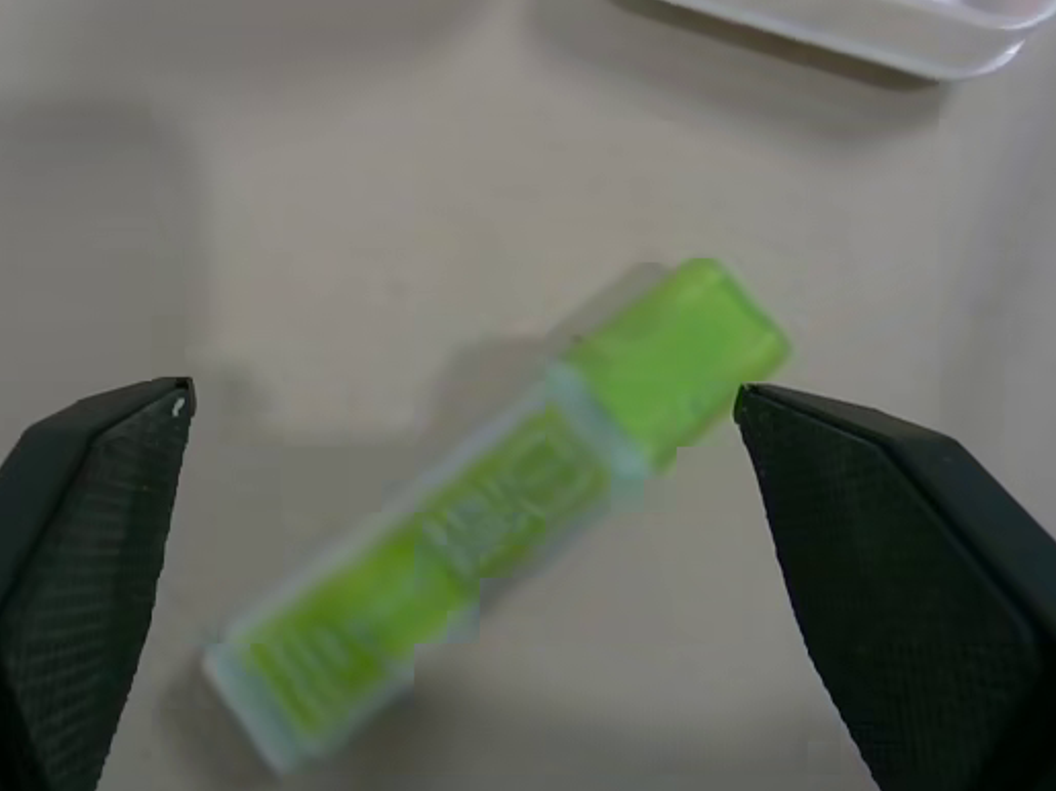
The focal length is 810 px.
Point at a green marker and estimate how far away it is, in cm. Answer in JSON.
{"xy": [302, 667], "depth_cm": 12.9}
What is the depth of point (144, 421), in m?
0.088
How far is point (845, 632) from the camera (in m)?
0.078
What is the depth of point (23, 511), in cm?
6.6
